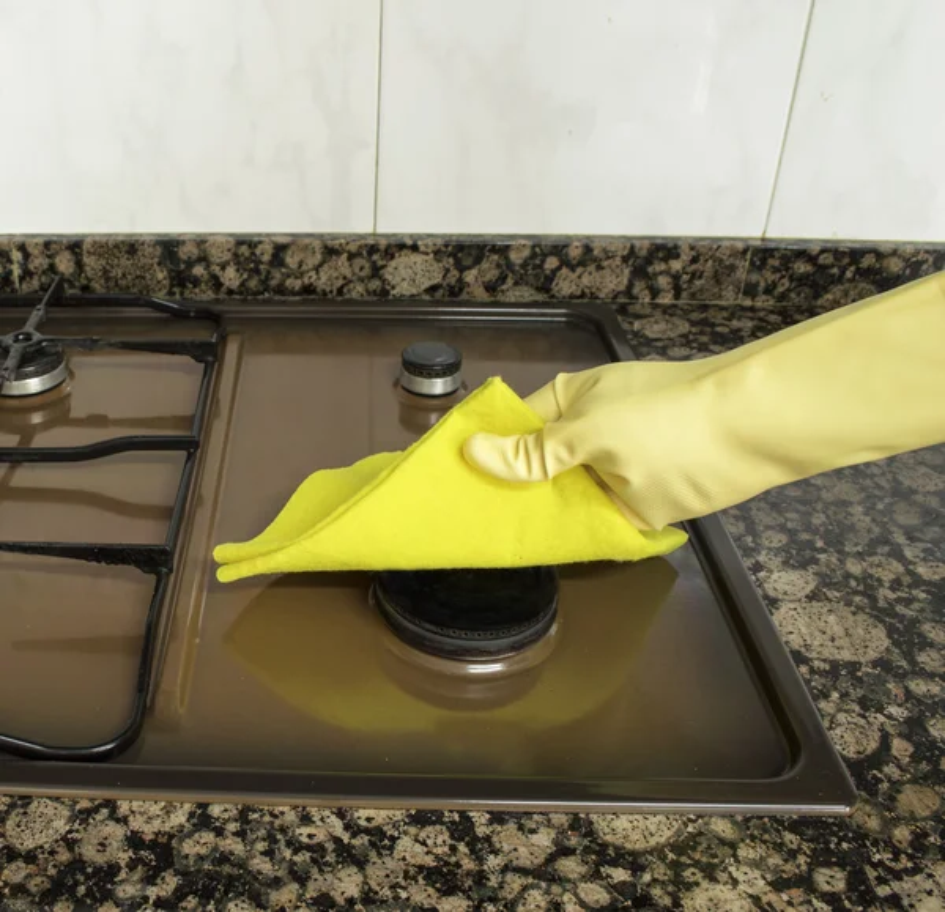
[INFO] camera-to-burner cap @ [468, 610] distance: 74.7 centimeters
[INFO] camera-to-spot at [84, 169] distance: 103.3 centimeters
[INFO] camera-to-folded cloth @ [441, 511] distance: 73.8 centimeters
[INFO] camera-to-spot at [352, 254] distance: 107.5 centimeters
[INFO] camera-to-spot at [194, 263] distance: 106.8 centimeters
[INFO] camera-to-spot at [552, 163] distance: 106.3 centimeters
